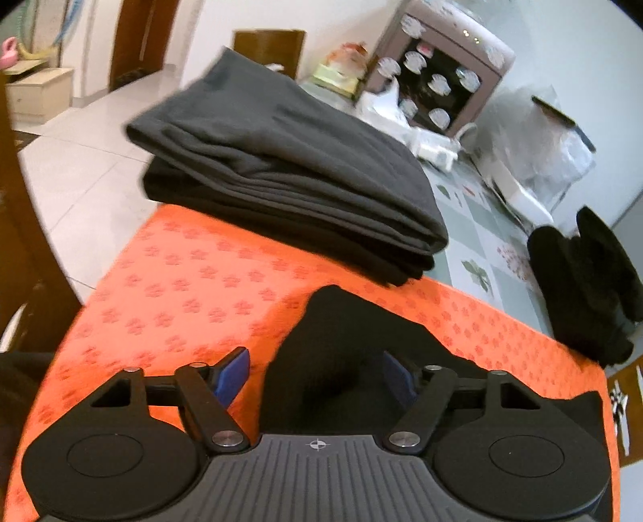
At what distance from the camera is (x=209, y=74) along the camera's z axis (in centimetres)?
23.5

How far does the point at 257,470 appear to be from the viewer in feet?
0.165

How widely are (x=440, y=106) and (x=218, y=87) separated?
1.838ft

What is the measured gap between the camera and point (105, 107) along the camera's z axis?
157.1cm

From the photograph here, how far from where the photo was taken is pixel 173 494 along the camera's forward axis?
0.135 feet

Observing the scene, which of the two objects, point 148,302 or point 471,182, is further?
point 471,182

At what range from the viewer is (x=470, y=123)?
23.33 inches

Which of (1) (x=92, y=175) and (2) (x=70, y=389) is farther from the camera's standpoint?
(1) (x=92, y=175)

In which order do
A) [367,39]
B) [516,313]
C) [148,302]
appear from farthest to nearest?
[367,39], [516,313], [148,302]

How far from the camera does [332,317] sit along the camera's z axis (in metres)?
0.187

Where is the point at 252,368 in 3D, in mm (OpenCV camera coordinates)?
(-39, 53, 175)

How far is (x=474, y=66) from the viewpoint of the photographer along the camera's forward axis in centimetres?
48.3

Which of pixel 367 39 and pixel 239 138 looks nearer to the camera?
pixel 239 138

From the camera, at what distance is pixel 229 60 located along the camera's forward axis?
244mm

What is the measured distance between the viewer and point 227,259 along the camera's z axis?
0.216m

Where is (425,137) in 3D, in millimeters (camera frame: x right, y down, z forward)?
(210, -280, 515)

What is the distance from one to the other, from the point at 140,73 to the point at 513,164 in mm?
3265

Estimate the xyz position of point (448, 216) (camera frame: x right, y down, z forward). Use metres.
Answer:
(0.206, -0.101, 0.437)

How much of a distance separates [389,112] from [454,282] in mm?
329

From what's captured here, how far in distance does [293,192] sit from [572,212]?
1.285 metres

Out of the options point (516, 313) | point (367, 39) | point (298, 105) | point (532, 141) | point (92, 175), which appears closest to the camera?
point (298, 105)

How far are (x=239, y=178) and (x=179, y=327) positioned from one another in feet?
0.401

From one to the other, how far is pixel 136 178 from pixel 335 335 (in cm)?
154.6
